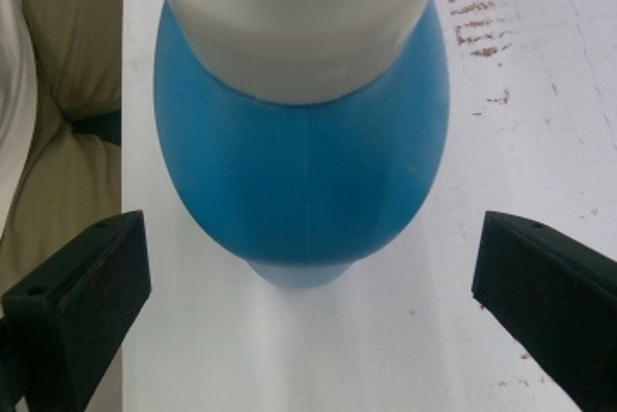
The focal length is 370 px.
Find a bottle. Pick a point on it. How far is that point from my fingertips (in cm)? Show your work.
Where the fingertips would meet: at (304, 227), depth ≈ 11.2 cm
Bottle: at (302, 100), depth ≈ 4.7 cm
Forward = object depth - fingertip depth = 4.7 - 11.2 = -6.5 cm
Right of the fingertips ≈ -0.5 cm
Down from the fingertips ≈ -2.0 cm
Distance = √(forward² + right² + down²) = √((-6.5)² + (-0.5)² + (-2.0)²) = 6.8 cm
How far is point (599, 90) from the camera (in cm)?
22.8
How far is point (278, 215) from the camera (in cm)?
5.5
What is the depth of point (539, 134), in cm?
22.4
